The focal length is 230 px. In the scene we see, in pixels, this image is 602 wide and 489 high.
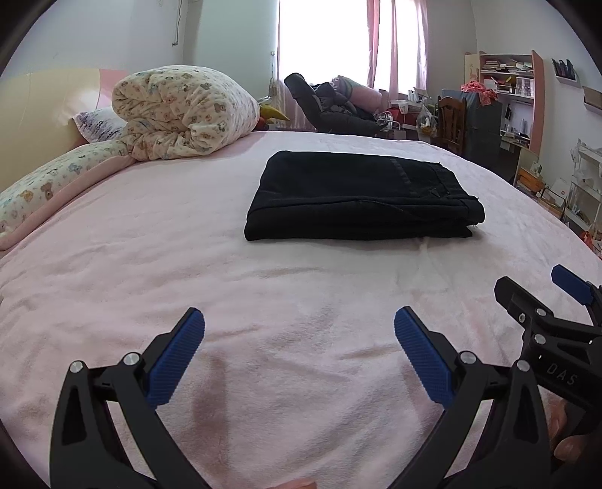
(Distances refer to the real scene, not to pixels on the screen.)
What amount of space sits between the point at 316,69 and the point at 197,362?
2.548 meters

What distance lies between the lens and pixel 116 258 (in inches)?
7.82

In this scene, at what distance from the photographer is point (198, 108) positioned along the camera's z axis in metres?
0.565

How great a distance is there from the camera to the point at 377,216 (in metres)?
0.233

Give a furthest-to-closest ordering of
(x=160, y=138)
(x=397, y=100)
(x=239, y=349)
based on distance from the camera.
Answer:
(x=397, y=100) → (x=160, y=138) → (x=239, y=349)

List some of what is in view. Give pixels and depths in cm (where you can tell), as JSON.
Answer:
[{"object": "pink blanket", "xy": [113, 263], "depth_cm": 19.1}, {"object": "window", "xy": [323, 37]}, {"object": "folded black pants", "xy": [357, 195]}]

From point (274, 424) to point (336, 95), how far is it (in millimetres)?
1783

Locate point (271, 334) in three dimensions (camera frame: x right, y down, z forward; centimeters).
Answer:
(-1.8, 5.5, 13.6)

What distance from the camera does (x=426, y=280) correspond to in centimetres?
19.2

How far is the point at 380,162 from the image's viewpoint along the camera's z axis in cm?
35.8

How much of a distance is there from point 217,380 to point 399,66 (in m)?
2.926

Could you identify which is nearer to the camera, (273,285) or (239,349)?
(239,349)

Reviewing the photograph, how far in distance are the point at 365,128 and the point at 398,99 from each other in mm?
1073

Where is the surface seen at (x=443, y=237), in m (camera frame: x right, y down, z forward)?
(0.186, -0.011, 0.260)

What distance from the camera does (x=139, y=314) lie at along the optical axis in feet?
0.461

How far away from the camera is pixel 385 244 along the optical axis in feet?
0.790

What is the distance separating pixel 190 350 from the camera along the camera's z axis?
0.091 meters

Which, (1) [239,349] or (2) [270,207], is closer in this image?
(1) [239,349]
